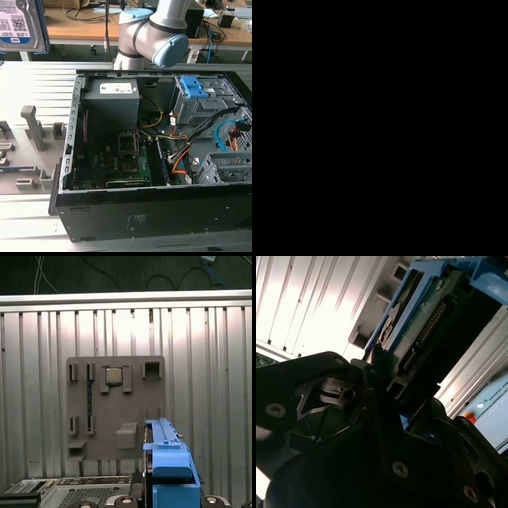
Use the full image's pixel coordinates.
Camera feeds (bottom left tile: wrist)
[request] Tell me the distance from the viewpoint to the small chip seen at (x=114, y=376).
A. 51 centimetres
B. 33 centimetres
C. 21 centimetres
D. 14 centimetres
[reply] A. 51 centimetres
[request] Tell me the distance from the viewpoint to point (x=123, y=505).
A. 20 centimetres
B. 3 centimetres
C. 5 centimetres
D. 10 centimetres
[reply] D. 10 centimetres
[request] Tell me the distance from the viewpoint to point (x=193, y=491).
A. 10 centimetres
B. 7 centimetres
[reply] A. 10 centimetres
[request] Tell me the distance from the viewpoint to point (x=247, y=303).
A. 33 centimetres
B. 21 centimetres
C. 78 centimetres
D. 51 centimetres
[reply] D. 51 centimetres
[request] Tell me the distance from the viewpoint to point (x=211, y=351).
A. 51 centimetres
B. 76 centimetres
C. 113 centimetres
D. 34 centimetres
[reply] A. 51 centimetres
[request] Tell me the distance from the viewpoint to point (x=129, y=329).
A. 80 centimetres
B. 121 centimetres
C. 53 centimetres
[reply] C. 53 centimetres
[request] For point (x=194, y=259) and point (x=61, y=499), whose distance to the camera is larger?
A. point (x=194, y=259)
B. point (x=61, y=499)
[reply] A. point (x=194, y=259)
